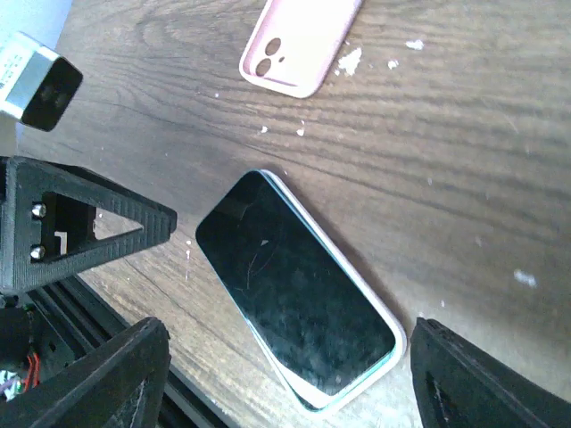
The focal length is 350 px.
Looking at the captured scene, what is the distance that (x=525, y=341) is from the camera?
0.16m

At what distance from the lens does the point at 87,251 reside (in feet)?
0.59

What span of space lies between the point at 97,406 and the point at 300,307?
6.14 inches

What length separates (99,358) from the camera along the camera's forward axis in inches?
2.71

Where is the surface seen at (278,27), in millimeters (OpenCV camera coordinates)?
(-4, -149, 276)

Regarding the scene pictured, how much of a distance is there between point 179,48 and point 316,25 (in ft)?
0.52

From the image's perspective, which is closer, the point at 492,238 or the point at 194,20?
the point at 492,238

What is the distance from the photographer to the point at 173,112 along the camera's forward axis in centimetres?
33.0

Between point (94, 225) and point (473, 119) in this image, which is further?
point (94, 225)

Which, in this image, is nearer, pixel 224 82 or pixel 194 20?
pixel 224 82

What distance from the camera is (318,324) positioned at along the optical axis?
20.1 centimetres

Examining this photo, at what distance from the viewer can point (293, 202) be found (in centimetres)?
22.9

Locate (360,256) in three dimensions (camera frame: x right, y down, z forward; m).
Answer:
(0.046, 0.025, 0.207)

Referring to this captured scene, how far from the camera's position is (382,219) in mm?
204

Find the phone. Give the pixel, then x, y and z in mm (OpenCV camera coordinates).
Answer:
(299, 303), at (9, 54, 210)

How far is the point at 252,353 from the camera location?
0.23m

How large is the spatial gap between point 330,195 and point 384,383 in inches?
4.46

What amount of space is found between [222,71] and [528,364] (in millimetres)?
294
